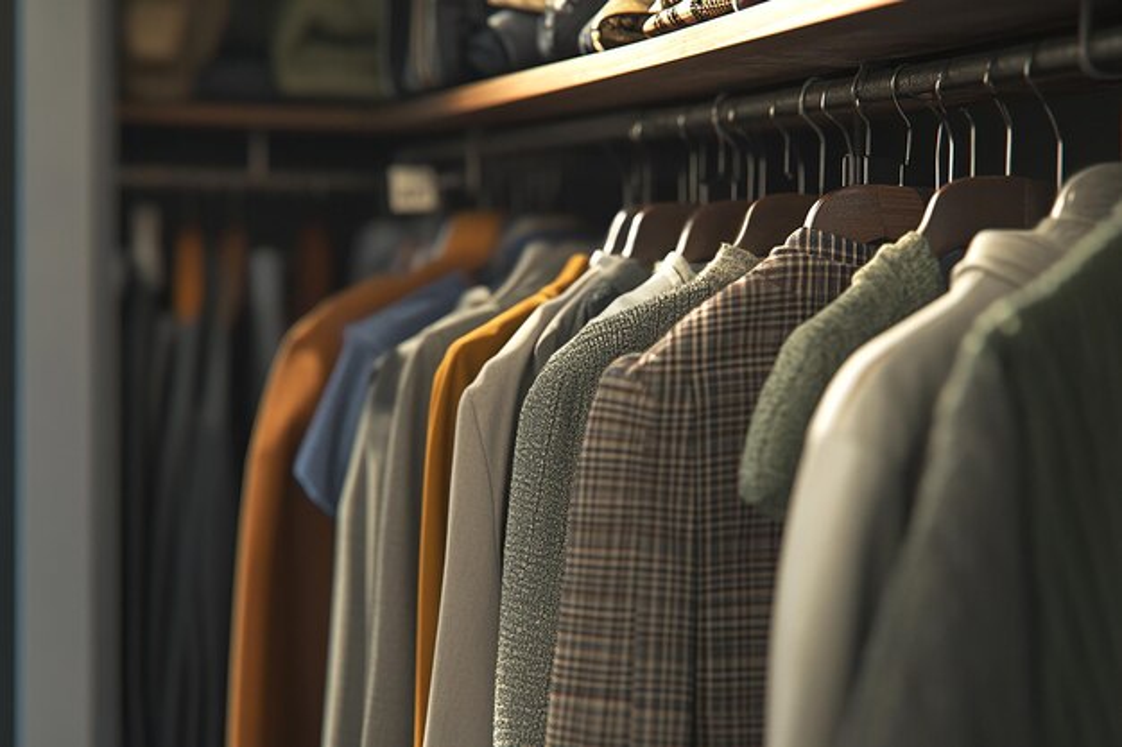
straight-line distance the hanger hook at pixel [1047, 111] to the green knit sweater at pixel [823, 359]: 0.39 meters
the hanger hook at pixel [1047, 111] measured length: 0.12 meters
